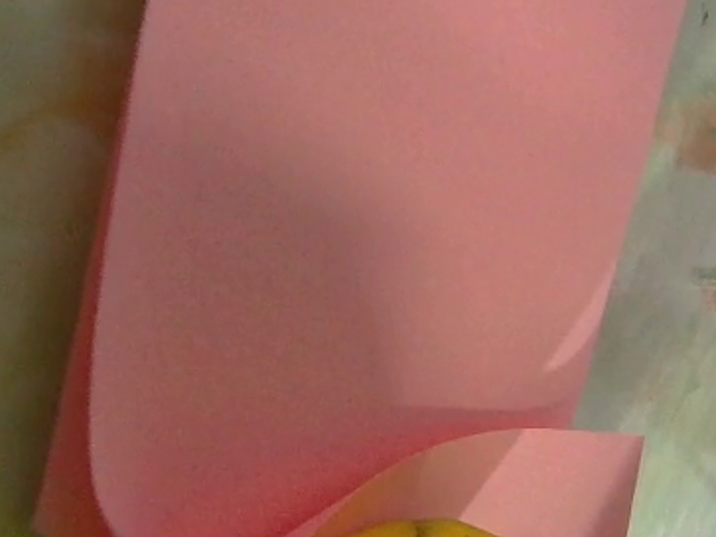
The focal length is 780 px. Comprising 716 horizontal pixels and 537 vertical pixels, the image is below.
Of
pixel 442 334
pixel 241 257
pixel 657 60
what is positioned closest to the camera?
pixel 241 257

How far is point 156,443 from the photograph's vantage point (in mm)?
63

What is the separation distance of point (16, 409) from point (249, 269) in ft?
0.068

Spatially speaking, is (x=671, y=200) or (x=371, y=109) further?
(x=671, y=200)

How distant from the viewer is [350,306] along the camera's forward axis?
3.05 inches

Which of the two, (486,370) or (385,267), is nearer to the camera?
(385,267)

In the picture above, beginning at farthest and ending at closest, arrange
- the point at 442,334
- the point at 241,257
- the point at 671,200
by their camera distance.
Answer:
the point at 671,200 → the point at 442,334 → the point at 241,257

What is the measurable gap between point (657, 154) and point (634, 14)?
40 mm

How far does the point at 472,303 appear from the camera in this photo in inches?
3.78

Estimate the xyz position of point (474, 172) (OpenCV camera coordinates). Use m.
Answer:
(0.013, -0.011, 0.088)

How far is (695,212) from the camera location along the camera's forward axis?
0.579 ft

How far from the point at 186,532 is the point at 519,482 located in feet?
0.181

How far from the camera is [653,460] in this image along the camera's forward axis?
0.215m

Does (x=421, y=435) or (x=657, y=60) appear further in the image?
(x=657, y=60)

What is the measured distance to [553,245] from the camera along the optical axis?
11.0 centimetres

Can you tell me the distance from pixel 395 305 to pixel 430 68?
0.082 feet

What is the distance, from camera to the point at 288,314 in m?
0.071

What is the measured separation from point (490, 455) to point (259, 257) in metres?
0.051

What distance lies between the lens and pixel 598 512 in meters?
0.125

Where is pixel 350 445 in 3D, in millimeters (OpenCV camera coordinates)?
(-1, 19, 83)

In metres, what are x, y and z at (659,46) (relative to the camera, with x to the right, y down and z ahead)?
(0.049, -0.036, 0.122)

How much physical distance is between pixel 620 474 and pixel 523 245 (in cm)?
5.1

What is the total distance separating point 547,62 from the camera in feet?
0.309
